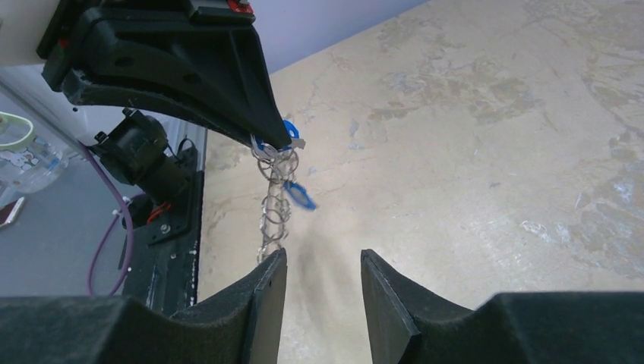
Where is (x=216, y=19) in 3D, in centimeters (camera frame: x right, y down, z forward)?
(-6.1, -9.2, 17.9)

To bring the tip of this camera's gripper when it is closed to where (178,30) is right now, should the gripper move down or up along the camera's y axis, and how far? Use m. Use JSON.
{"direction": "up", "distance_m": 0.103}

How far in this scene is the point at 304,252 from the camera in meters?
0.385

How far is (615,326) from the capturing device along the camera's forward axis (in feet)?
0.106

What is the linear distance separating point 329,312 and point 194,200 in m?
0.298

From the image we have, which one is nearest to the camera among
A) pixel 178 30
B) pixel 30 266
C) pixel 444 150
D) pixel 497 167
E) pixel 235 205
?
pixel 178 30

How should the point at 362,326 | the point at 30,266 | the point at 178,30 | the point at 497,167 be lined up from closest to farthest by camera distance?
the point at 178,30, the point at 362,326, the point at 497,167, the point at 30,266

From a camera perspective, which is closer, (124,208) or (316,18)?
(124,208)

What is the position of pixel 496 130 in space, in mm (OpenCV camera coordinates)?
(205, -68, 401)

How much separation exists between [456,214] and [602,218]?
4.91 inches

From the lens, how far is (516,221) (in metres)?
0.322

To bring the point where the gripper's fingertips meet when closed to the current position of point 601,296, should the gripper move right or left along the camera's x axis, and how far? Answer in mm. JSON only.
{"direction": "right", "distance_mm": 31}

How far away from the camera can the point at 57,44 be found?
0.148 m

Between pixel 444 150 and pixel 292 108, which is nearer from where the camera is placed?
pixel 444 150

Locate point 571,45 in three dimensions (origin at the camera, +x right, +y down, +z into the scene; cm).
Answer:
(33.5, -19.5, 44.9)

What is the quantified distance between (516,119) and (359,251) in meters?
0.252

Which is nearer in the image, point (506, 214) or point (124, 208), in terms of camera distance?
point (506, 214)

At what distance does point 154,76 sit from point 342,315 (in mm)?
263

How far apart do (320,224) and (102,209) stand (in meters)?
0.433

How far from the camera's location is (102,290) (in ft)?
1.491

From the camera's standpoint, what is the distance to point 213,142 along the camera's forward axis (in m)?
0.609

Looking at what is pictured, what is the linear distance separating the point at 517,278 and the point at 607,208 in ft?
0.355

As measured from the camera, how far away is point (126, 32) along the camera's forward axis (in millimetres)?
138

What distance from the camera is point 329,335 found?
0.315m

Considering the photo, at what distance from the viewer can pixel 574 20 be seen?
47.7 centimetres

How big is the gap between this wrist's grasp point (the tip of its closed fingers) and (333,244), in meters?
0.235

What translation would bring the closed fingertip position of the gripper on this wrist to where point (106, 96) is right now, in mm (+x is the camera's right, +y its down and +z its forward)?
(-109, -71, 16)
